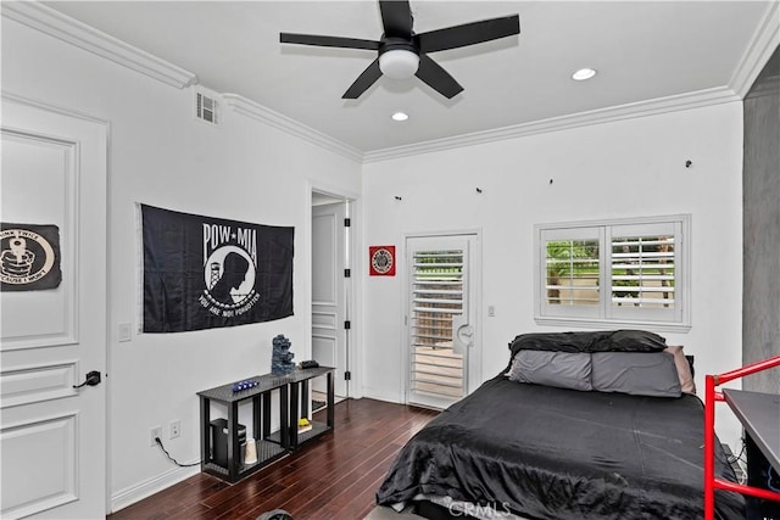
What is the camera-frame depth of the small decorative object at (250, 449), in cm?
314.8
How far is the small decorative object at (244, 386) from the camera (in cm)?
322.9
